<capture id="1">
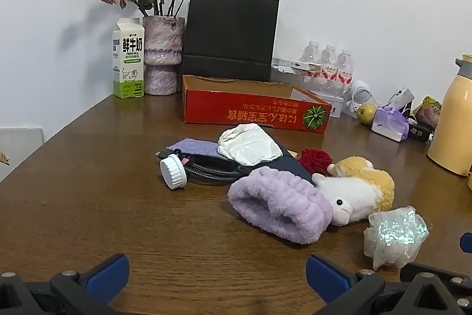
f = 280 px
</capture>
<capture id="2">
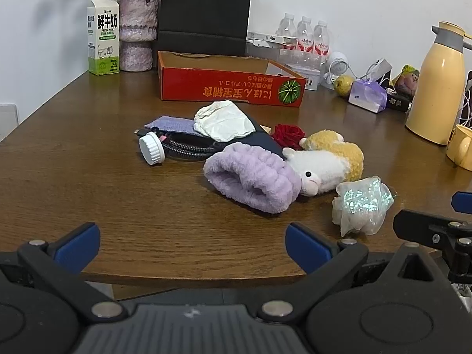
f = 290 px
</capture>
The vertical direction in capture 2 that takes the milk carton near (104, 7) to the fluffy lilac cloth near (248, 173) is down.
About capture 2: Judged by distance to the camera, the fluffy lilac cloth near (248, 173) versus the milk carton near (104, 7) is closer.
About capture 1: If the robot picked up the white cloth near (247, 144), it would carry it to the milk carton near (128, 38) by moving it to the left in the frame.
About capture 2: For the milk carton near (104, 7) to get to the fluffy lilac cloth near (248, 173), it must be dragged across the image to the right.
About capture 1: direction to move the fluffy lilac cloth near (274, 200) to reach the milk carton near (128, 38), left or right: left
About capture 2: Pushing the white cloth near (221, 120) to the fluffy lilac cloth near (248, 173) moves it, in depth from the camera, closer
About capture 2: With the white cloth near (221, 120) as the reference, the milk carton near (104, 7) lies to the left in the picture.
